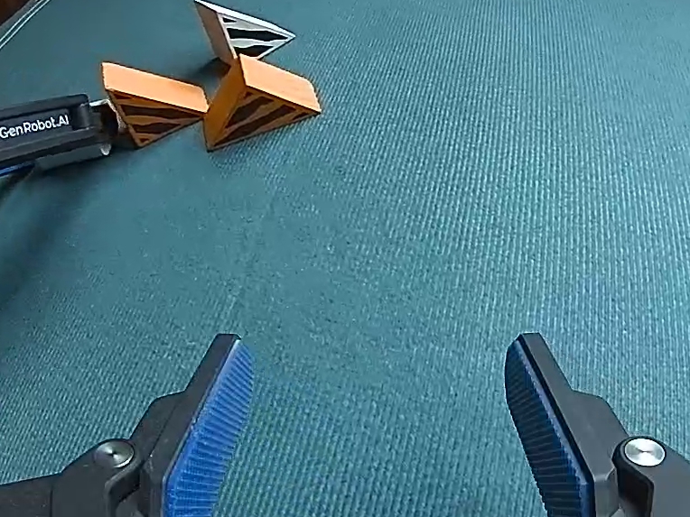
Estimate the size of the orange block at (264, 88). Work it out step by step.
Actual size ≈ 4.8 cm
Edges: (209, 107), (302, 76)
Size in pixels = √((302 − 209)² + (107 − 76)²) = 98 px
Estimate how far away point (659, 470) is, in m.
0.07
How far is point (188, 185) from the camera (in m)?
0.24
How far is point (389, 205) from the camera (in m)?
0.22
